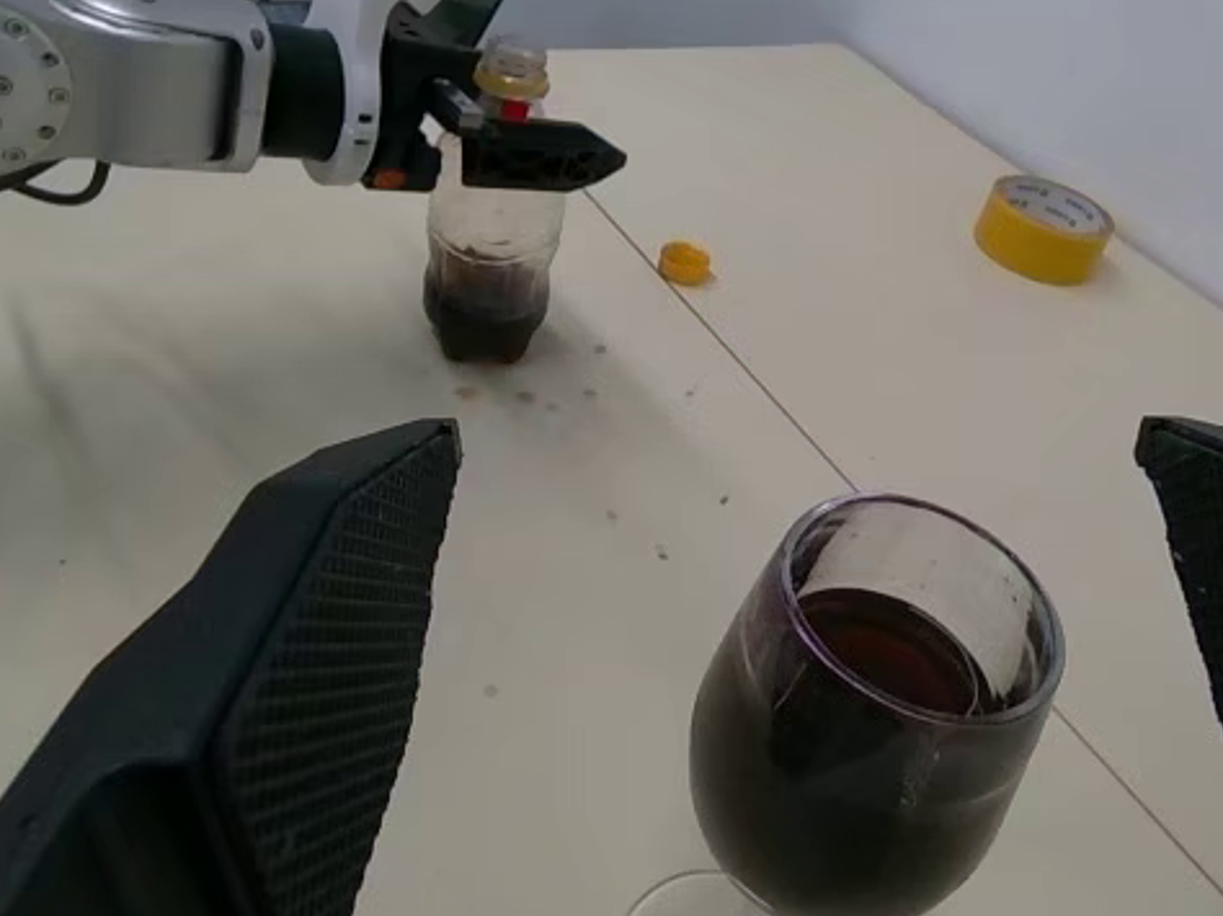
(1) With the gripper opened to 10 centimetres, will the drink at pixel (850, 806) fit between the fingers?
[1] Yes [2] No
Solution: 1
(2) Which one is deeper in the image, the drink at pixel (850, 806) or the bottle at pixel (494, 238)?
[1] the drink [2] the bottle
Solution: 2
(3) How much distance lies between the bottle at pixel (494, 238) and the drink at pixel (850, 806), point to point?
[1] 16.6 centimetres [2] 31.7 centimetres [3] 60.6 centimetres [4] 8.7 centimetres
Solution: 2
